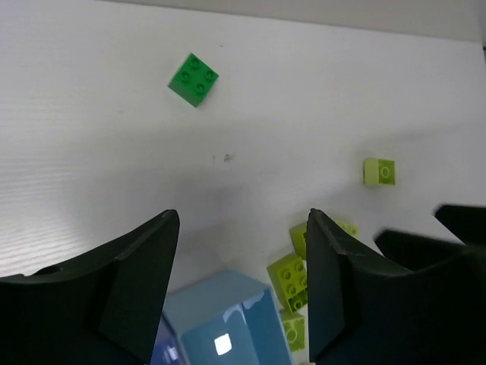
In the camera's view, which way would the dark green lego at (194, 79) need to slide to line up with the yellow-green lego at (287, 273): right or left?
right
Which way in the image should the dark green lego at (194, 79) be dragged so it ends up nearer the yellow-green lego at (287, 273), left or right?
right
